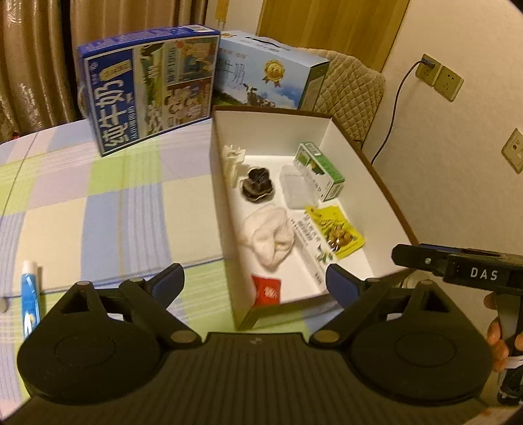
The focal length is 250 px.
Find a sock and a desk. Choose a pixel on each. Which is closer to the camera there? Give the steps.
Sock: at (269, 236), depth ≈ 32.5 cm
Desk: at (97, 203), depth ≈ 36.2 cm
Comparison: 32.5 < 36.2
Closer: sock
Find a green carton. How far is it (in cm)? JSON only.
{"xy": [322, 168], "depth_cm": 43.6}
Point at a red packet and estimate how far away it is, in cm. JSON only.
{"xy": [266, 290], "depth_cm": 30.4}
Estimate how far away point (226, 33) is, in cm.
48.7
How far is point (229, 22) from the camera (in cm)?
69.1
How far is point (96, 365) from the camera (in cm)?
4.1
